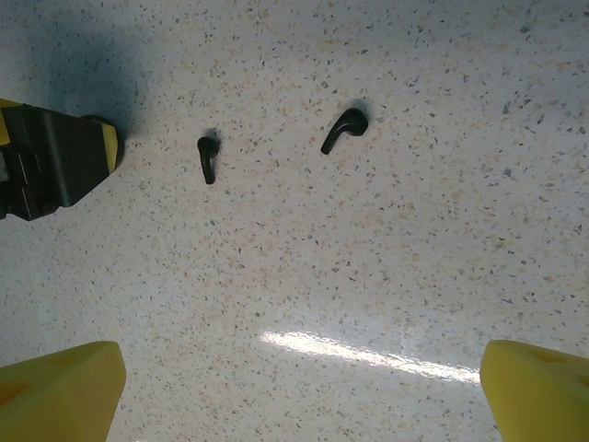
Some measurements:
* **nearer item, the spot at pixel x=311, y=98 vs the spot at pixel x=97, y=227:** the spot at pixel x=311, y=98
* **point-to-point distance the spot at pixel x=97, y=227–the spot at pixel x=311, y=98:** 8.9 inches
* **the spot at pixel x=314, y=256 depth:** 9.2 inches
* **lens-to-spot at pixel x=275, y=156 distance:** 9.3 inches
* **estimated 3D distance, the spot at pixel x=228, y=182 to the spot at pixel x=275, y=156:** 1.6 inches
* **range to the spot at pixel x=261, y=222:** 9.7 inches
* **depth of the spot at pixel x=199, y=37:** 9.7 inches
